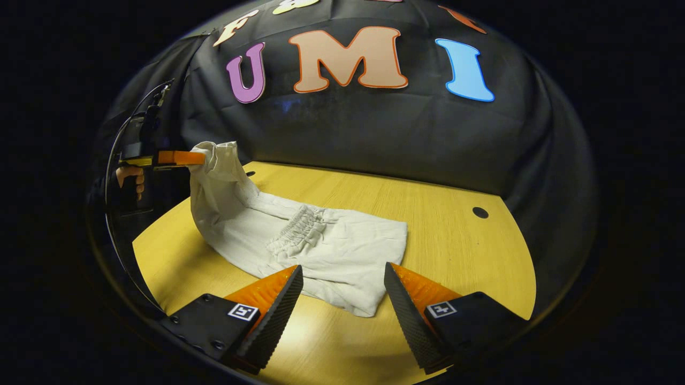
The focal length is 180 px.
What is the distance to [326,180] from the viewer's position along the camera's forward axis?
0.58m

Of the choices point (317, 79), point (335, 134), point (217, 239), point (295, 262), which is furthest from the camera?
point (335, 134)

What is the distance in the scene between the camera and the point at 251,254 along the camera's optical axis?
0.956ft

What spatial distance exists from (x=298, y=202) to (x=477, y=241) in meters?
0.47

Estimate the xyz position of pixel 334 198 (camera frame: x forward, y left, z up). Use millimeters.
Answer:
(486, 26, -6)

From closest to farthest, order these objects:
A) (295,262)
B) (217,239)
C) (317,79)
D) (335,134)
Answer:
1. (295,262)
2. (217,239)
3. (317,79)
4. (335,134)

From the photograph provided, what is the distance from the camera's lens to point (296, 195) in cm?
50.5

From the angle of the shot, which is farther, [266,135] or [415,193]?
[266,135]

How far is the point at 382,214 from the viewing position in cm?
41.5

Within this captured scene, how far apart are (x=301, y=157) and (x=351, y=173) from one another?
8.78 inches

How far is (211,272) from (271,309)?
1.002 feet

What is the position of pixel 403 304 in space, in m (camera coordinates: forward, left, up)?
(0.087, -0.039, -0.080)

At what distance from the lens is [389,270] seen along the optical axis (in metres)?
0.14

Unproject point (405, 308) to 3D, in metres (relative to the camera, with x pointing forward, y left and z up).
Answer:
(0.081, -0.039, -0.080)

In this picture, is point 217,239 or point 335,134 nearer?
point 217,239

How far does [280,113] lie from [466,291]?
0.78 metres

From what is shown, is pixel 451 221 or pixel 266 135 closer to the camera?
pixel 451 221

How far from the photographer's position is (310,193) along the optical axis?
51.1cm

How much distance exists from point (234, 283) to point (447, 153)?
65.7 cm

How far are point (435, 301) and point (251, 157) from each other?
0.85 m

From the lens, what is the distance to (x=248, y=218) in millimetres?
395

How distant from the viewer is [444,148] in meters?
0.44

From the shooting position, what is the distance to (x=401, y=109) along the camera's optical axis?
1.422 feet
